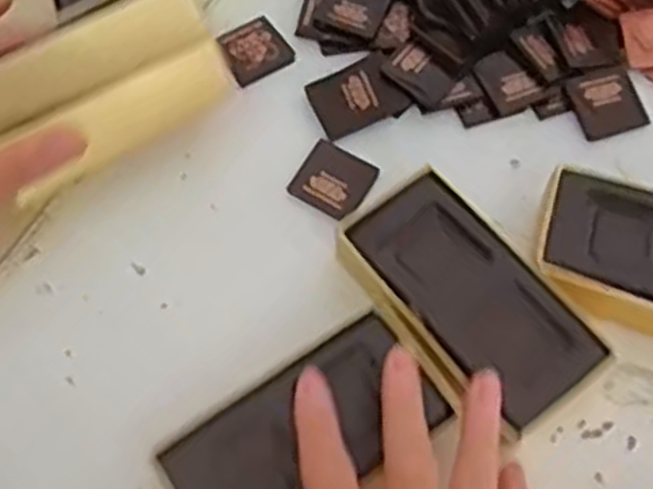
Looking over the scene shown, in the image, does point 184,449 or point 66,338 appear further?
point 66,338

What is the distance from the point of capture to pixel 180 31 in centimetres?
39.2

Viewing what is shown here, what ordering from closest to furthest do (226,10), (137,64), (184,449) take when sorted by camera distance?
(184,449) → (137,64) → (226,10)

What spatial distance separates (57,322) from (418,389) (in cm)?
16.6

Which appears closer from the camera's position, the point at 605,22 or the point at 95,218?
the point at 95,218

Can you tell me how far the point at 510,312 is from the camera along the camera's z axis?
0.389m

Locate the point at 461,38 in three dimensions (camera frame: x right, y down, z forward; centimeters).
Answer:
(7.0, -10.7, 46.6)

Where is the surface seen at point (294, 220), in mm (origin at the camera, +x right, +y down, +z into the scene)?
(-16, -11, 428)

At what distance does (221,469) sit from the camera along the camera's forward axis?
35.5 centimetres

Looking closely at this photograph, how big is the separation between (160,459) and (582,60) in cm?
28.8

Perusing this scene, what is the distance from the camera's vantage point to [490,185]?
44.8 centimetres

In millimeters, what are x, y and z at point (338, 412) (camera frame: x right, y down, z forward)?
(4, 67, 367)

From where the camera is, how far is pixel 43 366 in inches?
15.53

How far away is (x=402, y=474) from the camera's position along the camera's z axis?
338 millimetres

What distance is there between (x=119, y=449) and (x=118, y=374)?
0.033 metres

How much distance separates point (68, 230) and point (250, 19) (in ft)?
0.502

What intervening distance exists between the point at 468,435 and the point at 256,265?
0.406 ft

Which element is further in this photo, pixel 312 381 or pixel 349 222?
pixel 349 222

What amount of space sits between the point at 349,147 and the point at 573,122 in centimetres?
11.5

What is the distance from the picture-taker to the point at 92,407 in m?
0.388

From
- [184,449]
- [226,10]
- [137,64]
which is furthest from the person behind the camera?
[226,10]

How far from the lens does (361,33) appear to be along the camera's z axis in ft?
1.531

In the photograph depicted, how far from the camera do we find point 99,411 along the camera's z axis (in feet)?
1.270
